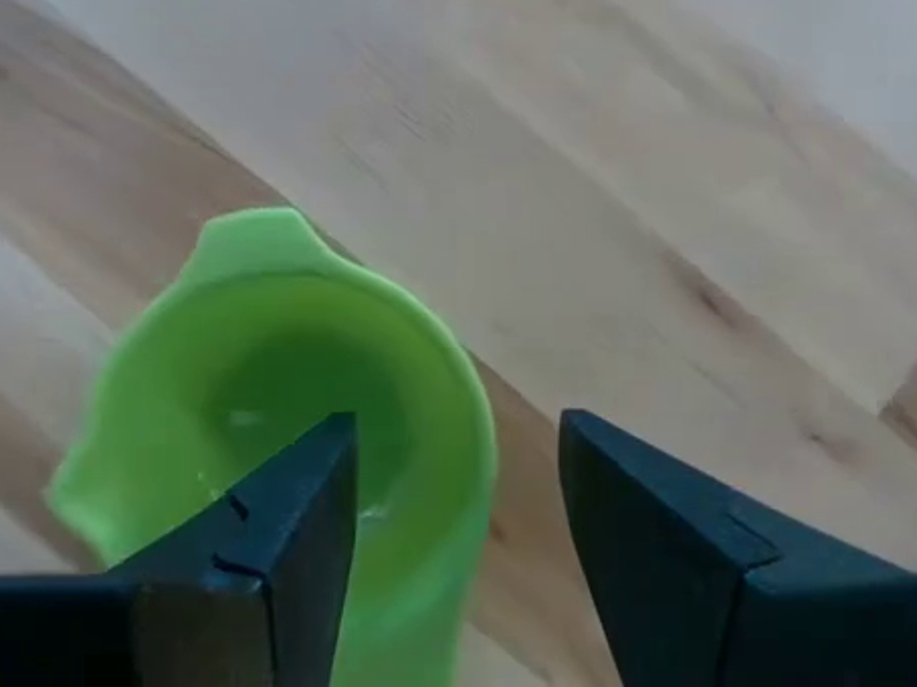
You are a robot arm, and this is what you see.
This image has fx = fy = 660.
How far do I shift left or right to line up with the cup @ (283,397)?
3 centimeters to the left
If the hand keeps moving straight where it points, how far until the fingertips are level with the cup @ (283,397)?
2 centimeters
